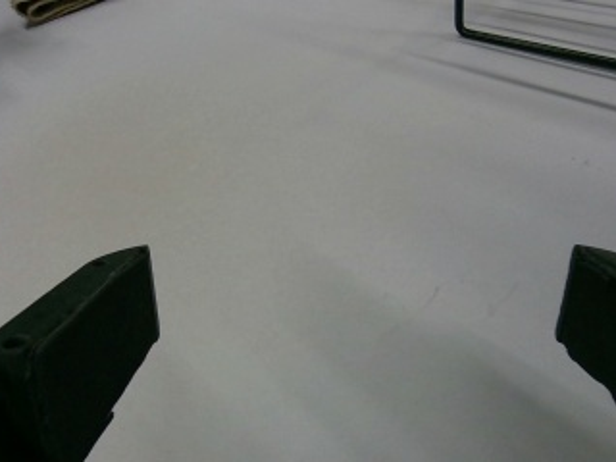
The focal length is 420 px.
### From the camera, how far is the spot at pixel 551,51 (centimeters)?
Close to 19.9 centimeters.

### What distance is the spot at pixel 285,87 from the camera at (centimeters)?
It's about 23.8 centimeters away.

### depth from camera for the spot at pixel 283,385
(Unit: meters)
0.136 meters from the camera.

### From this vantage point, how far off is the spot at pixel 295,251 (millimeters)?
Depth: 167 millimeters.

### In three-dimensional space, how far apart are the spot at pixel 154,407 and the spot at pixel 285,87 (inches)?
They're about 6.9 inches apart.

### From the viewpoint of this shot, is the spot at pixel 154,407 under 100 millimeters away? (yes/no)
No

